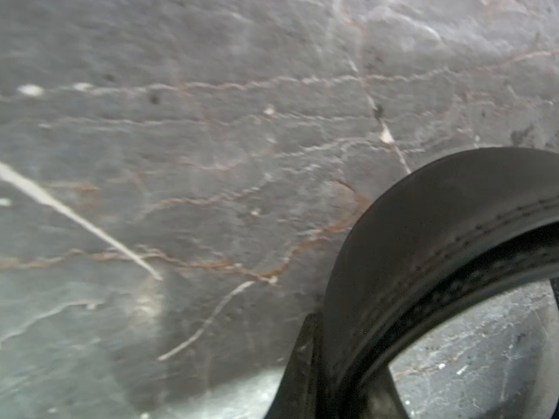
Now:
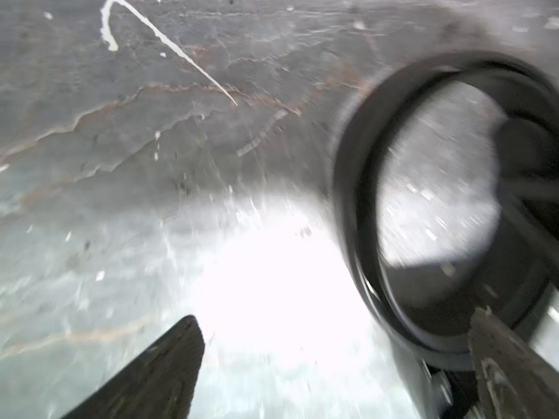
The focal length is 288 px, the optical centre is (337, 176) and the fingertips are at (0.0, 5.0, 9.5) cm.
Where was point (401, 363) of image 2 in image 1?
out of view
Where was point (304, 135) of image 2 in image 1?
[282, 313]
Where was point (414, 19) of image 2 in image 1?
[470, 125]
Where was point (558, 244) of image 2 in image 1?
out of view
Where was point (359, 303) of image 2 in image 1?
out of view
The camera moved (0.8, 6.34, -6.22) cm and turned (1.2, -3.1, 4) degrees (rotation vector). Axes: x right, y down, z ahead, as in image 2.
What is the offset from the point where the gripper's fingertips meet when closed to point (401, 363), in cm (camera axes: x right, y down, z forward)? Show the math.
Match in image 1: out of view, so can't triangulate
Estimated depth ≈ 18.7 cm
Right of the camera ≈ 4.2 cm
Down from the camera ≈ 11.4 cm
From the fingertips = (right, down, depth) − fingertips = (4.2, 11.4, 18.7) − (0.0, 5.0, 9.5) = (4.2, 6.4, 9.2) cm
Would closing now pinch that exact spot? no
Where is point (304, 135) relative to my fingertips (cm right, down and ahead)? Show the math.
Match in image 1: (282, 313)
Lens distortion: small
Corrected for the turn = (282, 313) rotated by (-1.2, 3.1, -4) degrees = (307, 322)
Parallax in y = 322 − 135 = 187 px
Pixels from centre = 322 − 176 = 146 px
Depth = (focal length × move down − pixels from centre × move ahead) ÷ parallax = (288 × 6.34 − 146 × (-6.22)) ÷ 187 = (1825.92 − (-908.12)) ÷ 187 = 2734.04 ÷ 187 = 14.6 cm
Right of the camera = (x − centre x) × depth ÷ focal length = (304 − 337) × 14.6 ÷ 288 = -1.7 cm
Down from the camera = (y − centre y) × depth ÷ focal length = (135 − 176) × 14.6 ÷ 288 = -2.1 cm
From the fingertips = (right, down, depth) − fingertips = (-1.7, -2.1, 14.6) − (0.0, 5.0, 9.5) = (-1.7, -7.1, 5.1) cm
Would closing now pinch that exact spot? no
